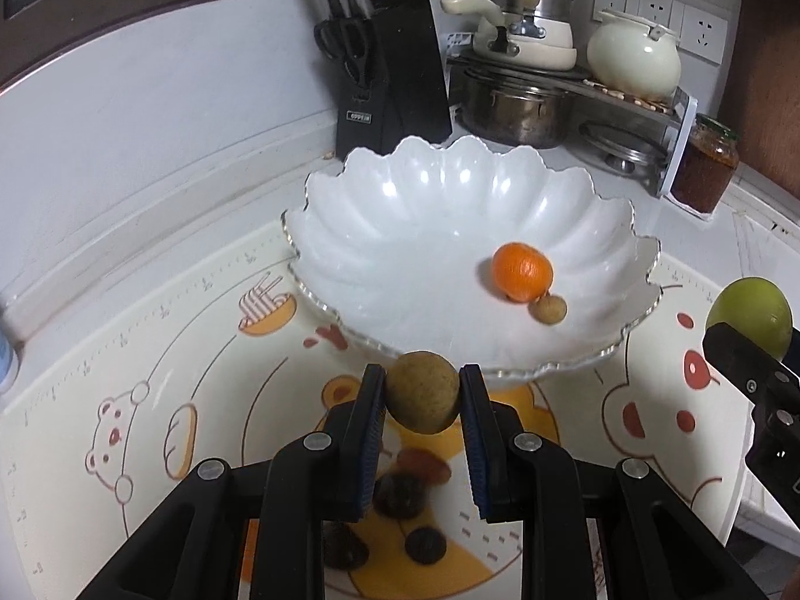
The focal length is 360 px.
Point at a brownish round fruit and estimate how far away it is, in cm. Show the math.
Position in the image: (423, 392)
Edges: (422, 351), (422, 434)
Span in pixels = 434 - 351 = 83 px
Physical span ≈ 2.7 cm
Distance from the camera = focal length · physical span / span in pixels = 360 · 2.7 / 83 = 11.7 cm
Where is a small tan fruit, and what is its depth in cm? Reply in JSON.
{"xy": [549, 309], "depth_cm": 24.6}
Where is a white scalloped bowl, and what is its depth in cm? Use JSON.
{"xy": [380, 215], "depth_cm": 33.0}
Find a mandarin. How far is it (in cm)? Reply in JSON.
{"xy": [522, 271], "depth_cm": 24.8}
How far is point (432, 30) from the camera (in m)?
0.37
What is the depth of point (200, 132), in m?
0.33
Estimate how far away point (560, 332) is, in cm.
24.6
